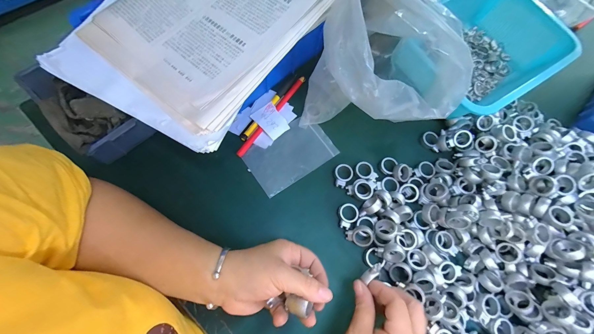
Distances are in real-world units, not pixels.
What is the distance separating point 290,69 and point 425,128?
0.23 metres

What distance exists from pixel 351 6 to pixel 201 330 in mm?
378

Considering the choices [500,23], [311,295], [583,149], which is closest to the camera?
[311,295]

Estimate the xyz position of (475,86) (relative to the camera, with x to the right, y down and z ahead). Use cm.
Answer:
(30.2, -13.5, 42.3)

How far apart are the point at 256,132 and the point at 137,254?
20.6 cm

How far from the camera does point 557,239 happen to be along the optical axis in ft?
1.02

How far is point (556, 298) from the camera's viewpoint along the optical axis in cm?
29.2

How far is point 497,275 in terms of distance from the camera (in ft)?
1.05

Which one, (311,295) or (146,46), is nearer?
(311,295)

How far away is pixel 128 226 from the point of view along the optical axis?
0.25 metres

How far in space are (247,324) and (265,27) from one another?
0.34 m

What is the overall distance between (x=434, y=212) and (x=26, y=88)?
55.2 cm

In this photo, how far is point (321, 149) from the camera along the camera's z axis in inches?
14.56

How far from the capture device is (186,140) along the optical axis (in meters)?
0.26

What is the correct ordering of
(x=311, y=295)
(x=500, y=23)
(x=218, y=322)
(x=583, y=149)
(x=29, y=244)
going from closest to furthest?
1. (x=29, y=244)
2. (x=311, y=295)
3. (x=218, y=322)
4. (x=583, y=149)
5. (x=500, y=23)

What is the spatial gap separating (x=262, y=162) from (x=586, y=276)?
0.41 meters

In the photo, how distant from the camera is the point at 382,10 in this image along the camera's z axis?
0.30 meters

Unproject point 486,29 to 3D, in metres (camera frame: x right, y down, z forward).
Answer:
(0.360, -0.261, 0.476)

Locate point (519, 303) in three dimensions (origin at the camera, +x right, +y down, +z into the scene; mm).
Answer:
(271, 166, 305)

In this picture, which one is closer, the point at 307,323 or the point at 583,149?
the point at 307,323

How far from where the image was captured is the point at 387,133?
39.7 cm

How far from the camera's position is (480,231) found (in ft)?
1.06

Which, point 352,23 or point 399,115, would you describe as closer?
point 352,23
